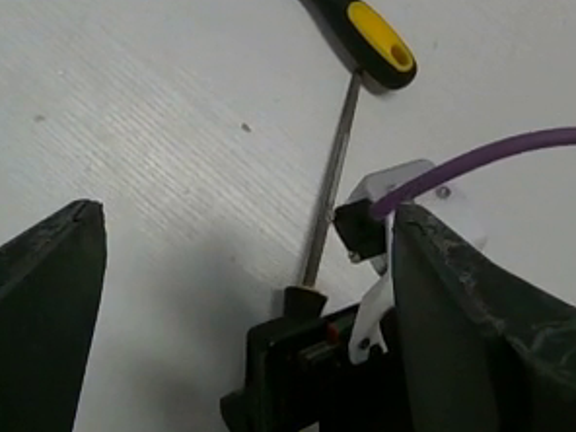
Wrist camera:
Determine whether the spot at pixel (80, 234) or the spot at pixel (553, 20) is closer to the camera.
The spot at pixel (80, 234)
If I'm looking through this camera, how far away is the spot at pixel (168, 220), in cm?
43.6 centimetres
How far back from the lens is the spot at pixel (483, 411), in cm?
8.5 centimetres
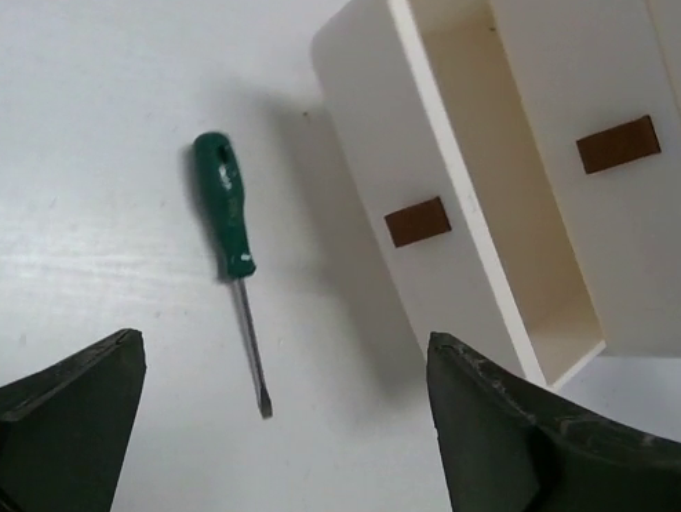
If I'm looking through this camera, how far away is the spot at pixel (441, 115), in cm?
29.5 centimetres
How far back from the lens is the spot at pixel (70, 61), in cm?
33.0 centimetres
